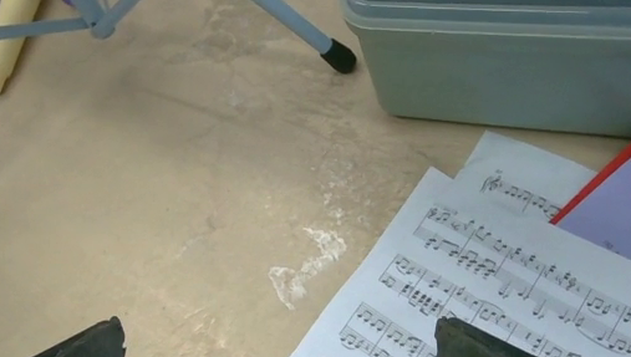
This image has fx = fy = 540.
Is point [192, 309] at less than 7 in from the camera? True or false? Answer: False.
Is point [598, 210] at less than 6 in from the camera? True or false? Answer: False.
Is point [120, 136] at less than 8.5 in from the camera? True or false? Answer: False.
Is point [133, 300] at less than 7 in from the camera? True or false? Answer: False.
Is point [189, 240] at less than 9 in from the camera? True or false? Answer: False.
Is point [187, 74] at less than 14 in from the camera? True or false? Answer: False.
